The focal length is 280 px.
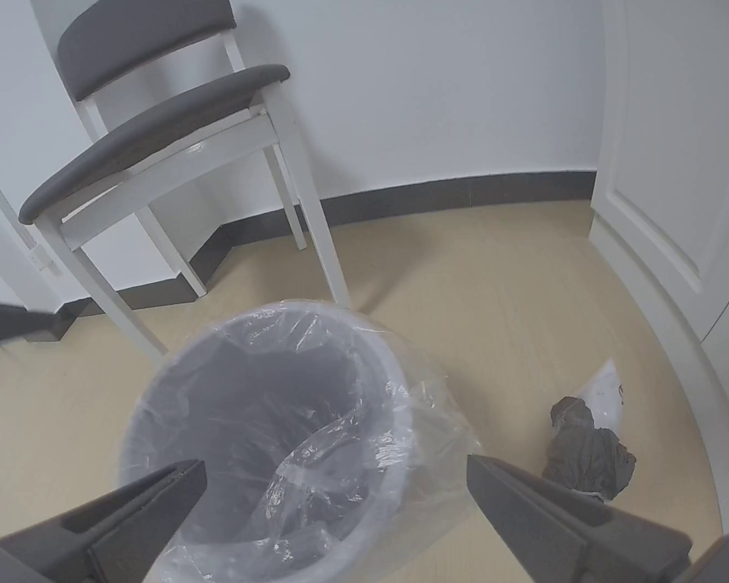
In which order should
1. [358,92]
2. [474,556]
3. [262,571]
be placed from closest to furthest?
[262,571] → [474,556] → [358,92]

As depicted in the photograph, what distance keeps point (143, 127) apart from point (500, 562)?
62.0 cm

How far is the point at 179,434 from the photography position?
0.196 metres

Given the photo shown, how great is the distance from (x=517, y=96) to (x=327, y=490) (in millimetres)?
872

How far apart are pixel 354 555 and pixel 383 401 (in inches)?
3.49

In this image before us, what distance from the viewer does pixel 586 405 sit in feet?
0.929

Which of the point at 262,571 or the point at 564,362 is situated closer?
the point at 262,571

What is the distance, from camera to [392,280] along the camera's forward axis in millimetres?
633

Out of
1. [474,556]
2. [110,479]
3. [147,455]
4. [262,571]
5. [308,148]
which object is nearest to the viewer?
[262,571]

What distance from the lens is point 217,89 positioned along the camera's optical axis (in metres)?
0.246

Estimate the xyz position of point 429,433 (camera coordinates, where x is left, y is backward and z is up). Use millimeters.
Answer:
(-38, -150, -80)

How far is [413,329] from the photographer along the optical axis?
518mm

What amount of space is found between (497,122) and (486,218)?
0.256 meters

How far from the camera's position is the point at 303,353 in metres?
0.239

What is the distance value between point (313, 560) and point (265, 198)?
891 mm

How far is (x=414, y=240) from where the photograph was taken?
2.429ft

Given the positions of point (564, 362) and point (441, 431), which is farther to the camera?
point (564, 362)

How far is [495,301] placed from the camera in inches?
20.89

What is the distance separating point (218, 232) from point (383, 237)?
21.61 inches

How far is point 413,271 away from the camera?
2.118 feet

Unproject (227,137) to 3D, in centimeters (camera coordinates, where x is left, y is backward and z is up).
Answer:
(15.7, -29.7, 18.8)

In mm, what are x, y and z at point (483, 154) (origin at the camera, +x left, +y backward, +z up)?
(-323, -715, 370)
